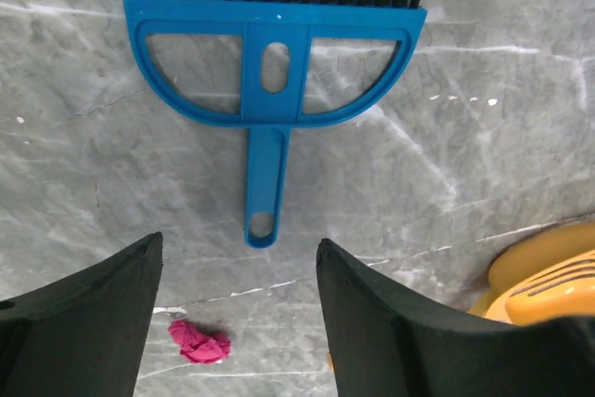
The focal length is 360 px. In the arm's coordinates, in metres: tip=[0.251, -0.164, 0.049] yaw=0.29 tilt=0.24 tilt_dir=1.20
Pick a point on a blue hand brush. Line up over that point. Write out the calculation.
Blue hand brush: pixel (286, 22)
Going straight down, the gripper lands at: (229, 182)
Error right in the picture ≈ 0.023 m
Error up in the picture ≈ 0.076 m
Picture right, in the arm's axes = (cos(yaw), sin(yaw)) = (cos(0.29), sin(0.29)) = (0.958, 0.286)
Picture up, in the arm's axes = (-sin(yaw), cos(yaw)) = (-0.286, 0.958)
Move = error right × picture right + error up × picture up = 0.023 × (0.958, 0.286) + 0.076 × (-0.286, 0.958) = (0.000, 0.079) m
New position = tip + move = (0.251, -0.164) + (0.000, 0.079) = (0.251, -0.085) m
Length of the move = √(0.000² + 0.079²) = 0.079 m
Already lined up (within 0.02 m)? 0.079 ≥ 0.02, so no
